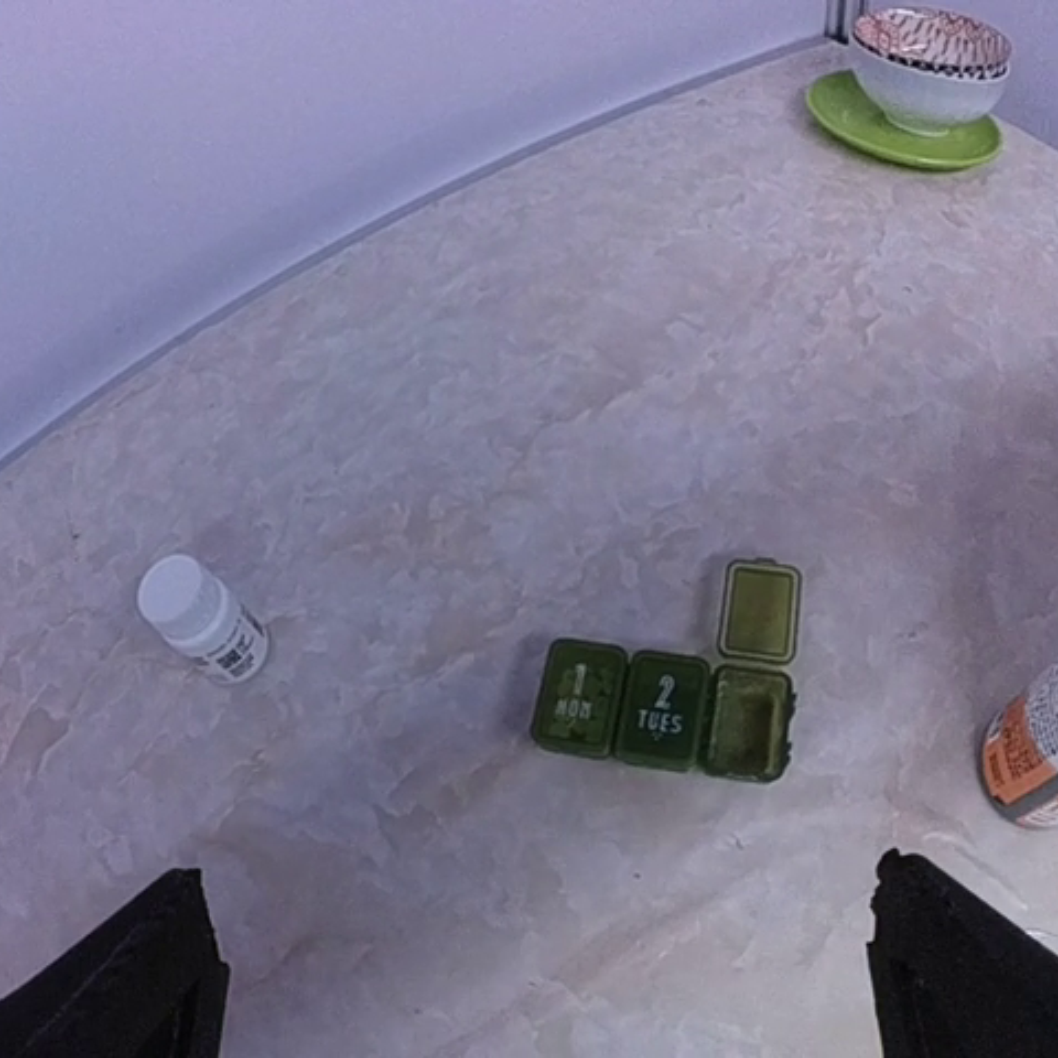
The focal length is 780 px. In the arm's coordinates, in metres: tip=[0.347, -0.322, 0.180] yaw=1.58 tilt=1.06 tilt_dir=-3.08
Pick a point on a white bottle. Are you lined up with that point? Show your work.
White bottle: at (190, 607)
Going straight down, the gripper lands at: (595, 967)
Gap right in the image ~ -0.138 m
Gap up in the image ~ 0.117 m
Image right, in the arm's axes = (cos(yaw), sin(yaw)) = (cos(1.58), sin(1.58)) = (-0.009, 1.000)
Image up, in the arm's axes = (-sin(yaw), cos(yaw)) = (-1.000, -0.009)
Move = gap right * image right + gap up * image up = -0.138 * (-0.009, 1.000) + 0.117 * (-1.000, -0.009) = (-0.116, -0.139) m
New position = tip + move = (0.347, -0.322) + (-0.116, -0.139) = (0.231, -0.461) m
Length of the move = sqrt((-0.116)**2 + (-0.139)**2) = 0.181 m
Lined up (within 0.02 m)? 0.181 >= 0.02, so no
